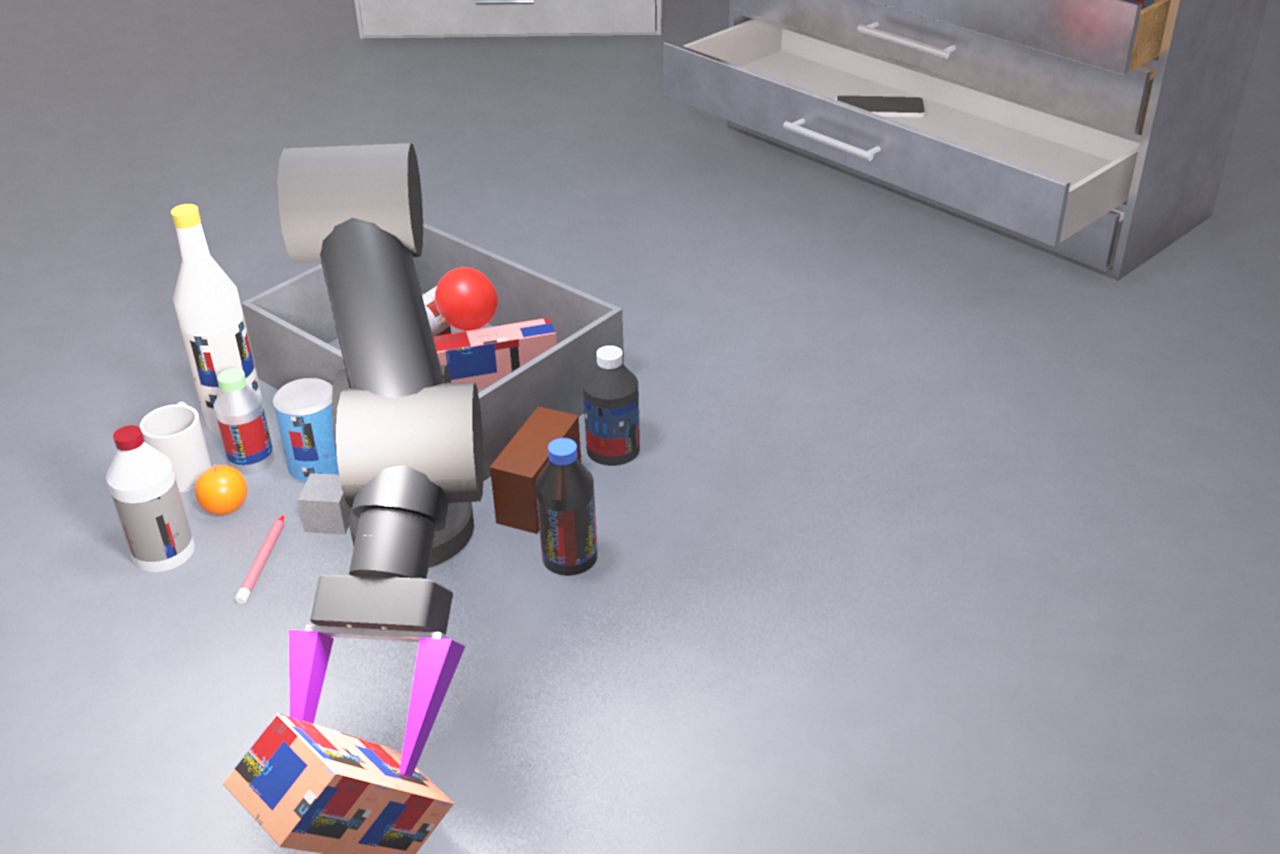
**which one is more distant the can at pixel column 307, row 427 or the box at pixel column 334, row 792
Use a full sentence.**
Of the can at pixel column 307, row 427 and the box at pixel column 334, row 792, the camera is farther from the can.

**Depth order question: does the mug at pixel column 178, row 441 come after the spot at pixel column 393, row 342 going away from the camera?**
yes

**does the block at pixel column 528, row 466 sit closer to the lens than the spot at pixel column 672, row 118 does**
yes

**Guess how far the spot at pixel column 185, row 208 is from the lens. Give it in m. Use a full sentence.**
The picture puts the spot at pixel column 185, row 208 at a depth of 1.58 metres.

**Need depth of the spot at pixel column 585, row 441 from the camera. Give it in m. Use a full sentence.**
The camera sees the spot at pixel column 585, row 441 at a depth of 1.70 metres.

